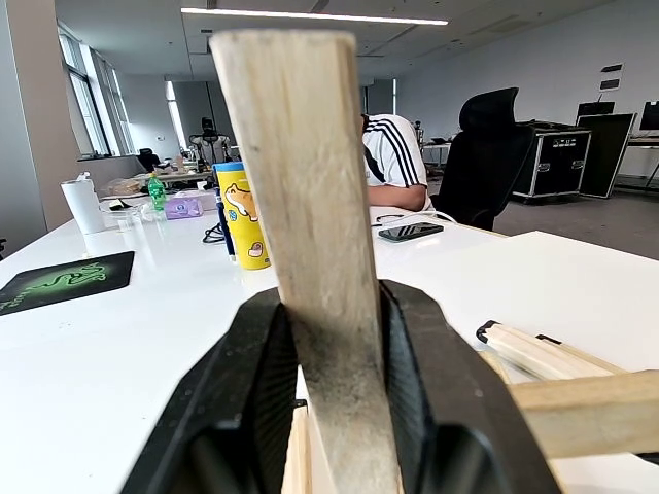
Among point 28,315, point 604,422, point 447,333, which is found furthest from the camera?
point 28,315

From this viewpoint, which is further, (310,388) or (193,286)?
(193,286)

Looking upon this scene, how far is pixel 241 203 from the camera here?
17.94 inches

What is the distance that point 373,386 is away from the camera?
0.08 m

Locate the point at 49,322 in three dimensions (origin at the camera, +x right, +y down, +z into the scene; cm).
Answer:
(-35.6, 6.5, 38.7)

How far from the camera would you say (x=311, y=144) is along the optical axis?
0.206 ft

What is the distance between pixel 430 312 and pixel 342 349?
23 mm

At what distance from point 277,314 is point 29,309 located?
536 millimetres

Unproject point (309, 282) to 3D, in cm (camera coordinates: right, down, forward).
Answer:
(-0.6, 0.3, 7.1)

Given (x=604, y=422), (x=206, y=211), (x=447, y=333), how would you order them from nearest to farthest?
1. (x=447, y=333)
2. (x=604, y=422)
3. (x=206, y=211)

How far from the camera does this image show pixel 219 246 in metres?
0.60

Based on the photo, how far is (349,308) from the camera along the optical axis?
0.237ft

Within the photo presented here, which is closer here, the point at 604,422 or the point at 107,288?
the point at 604,422

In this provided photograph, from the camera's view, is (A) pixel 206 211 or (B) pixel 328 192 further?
(A) pixel 206 211

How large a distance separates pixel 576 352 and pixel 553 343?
0.056 feet

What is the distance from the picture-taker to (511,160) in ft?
3.77

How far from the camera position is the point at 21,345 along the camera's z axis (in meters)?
0.35

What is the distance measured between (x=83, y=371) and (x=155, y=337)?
0.07 meters

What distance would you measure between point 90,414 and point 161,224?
1.999ft

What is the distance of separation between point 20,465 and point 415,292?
313 mm

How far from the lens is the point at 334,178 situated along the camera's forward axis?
0.06 meters

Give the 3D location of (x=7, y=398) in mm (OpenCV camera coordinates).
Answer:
(-297, 116, 275)

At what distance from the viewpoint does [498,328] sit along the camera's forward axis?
0.944ft
